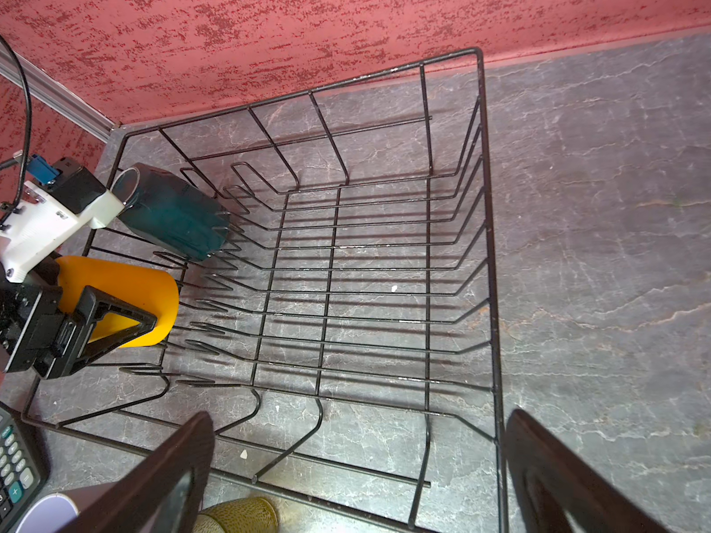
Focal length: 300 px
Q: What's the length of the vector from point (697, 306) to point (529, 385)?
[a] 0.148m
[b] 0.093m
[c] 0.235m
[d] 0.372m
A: a
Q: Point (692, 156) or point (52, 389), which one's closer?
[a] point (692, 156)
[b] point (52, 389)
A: a
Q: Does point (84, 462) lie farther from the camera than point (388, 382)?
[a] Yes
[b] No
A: a
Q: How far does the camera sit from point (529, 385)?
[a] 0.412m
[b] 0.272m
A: b
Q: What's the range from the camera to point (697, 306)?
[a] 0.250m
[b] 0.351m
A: a
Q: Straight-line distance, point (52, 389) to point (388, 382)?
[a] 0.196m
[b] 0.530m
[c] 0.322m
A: b
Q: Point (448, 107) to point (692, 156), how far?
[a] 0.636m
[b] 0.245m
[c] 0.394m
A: b
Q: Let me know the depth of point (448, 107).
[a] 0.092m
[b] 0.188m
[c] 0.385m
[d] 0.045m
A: c
